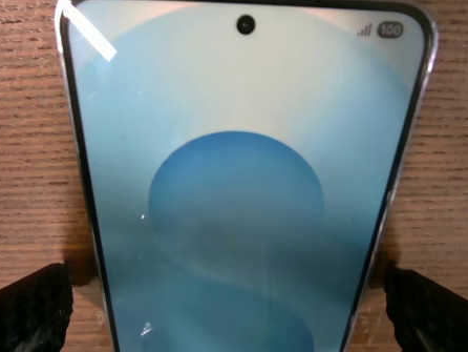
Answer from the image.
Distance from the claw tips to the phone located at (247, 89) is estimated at 5 cm.
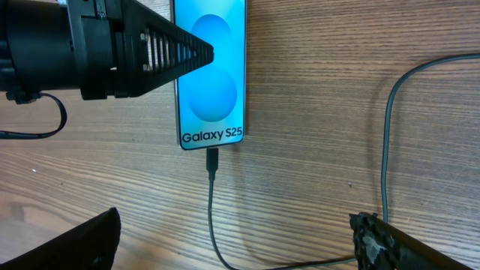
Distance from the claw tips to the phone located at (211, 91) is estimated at 15 cm.
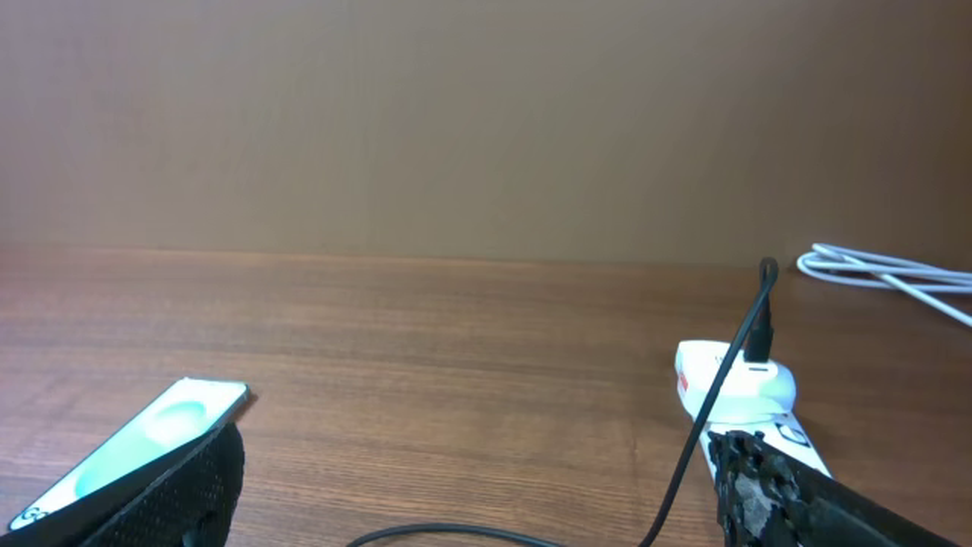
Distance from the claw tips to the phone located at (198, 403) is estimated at 37 cm.
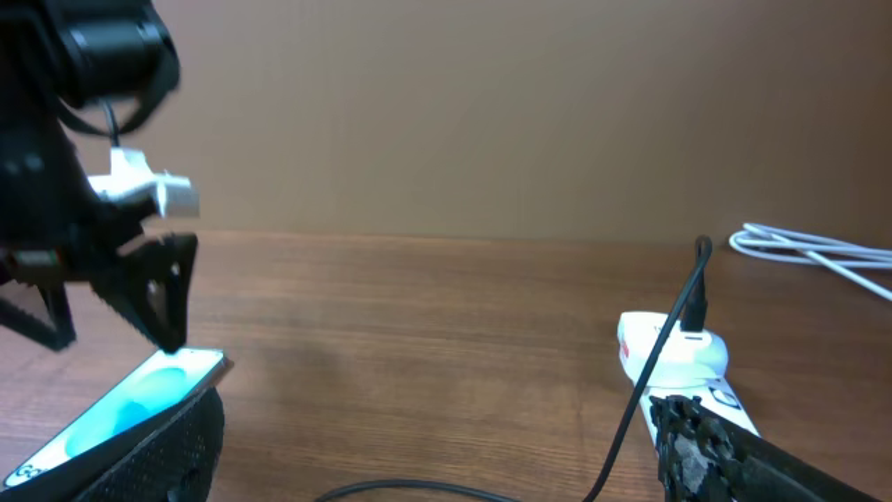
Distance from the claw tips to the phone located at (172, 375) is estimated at 37 cm.
